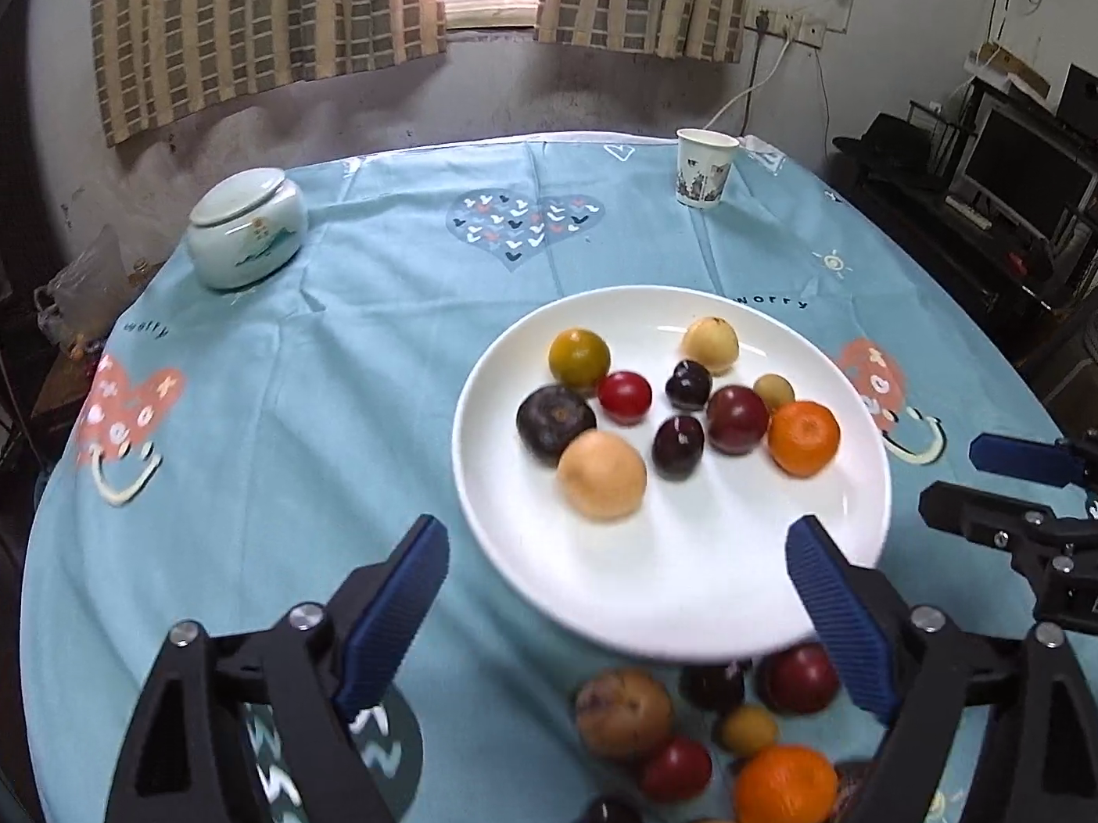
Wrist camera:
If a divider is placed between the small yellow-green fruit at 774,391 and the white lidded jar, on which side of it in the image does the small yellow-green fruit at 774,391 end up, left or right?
right

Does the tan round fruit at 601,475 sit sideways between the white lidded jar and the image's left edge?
no

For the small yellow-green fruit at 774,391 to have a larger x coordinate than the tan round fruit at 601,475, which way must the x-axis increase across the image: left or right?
right

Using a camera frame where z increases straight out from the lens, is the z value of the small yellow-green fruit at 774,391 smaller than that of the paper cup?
yes

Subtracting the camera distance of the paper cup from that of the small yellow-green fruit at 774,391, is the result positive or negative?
negative

